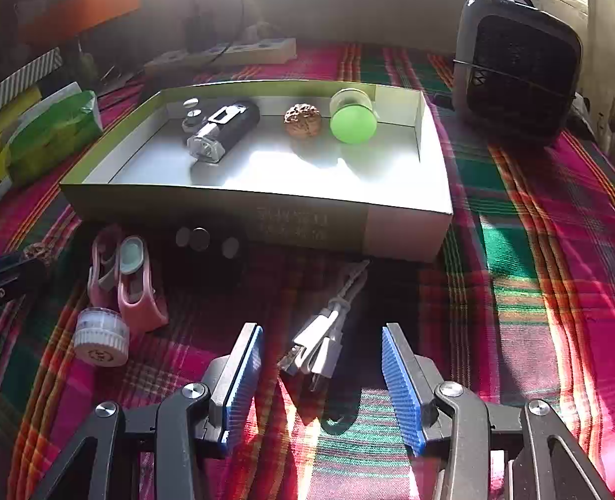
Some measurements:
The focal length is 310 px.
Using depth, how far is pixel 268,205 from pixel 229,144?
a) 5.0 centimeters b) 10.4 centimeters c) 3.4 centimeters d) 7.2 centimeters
b
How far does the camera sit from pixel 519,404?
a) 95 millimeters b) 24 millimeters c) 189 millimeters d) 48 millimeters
a
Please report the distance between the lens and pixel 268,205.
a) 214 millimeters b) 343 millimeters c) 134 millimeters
c
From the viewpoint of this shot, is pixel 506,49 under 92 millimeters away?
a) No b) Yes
a
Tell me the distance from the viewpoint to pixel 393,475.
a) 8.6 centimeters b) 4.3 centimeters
a
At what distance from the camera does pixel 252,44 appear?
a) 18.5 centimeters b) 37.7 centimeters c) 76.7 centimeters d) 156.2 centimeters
b
